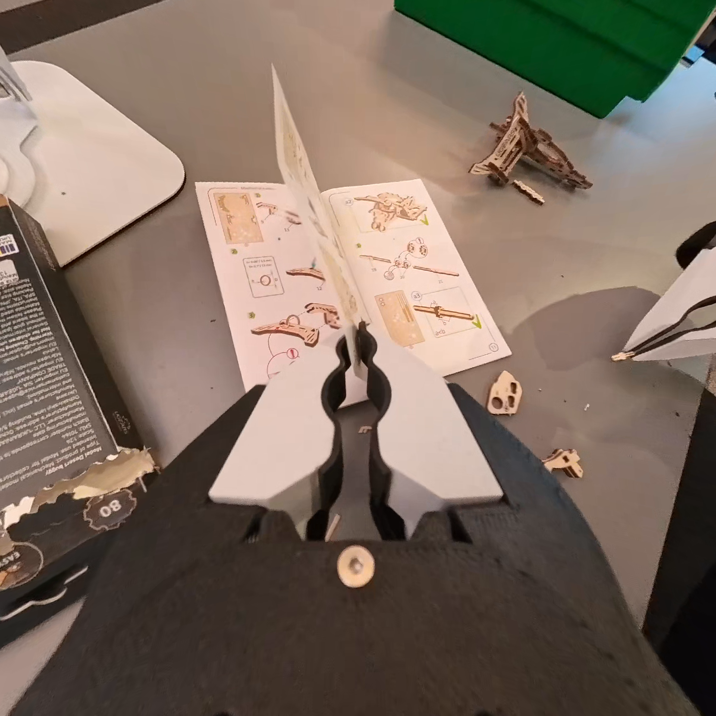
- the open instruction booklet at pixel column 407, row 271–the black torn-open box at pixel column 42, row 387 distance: 21.1cm
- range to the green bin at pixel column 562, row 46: 29.5cm
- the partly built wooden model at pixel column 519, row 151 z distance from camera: 25.2cm
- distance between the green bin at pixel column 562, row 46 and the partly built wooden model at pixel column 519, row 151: 15.3cm
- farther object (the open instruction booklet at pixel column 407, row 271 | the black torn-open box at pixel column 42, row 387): the open instruction booklet
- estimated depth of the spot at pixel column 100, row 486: 12.8cm
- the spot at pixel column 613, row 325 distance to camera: 23.5cm
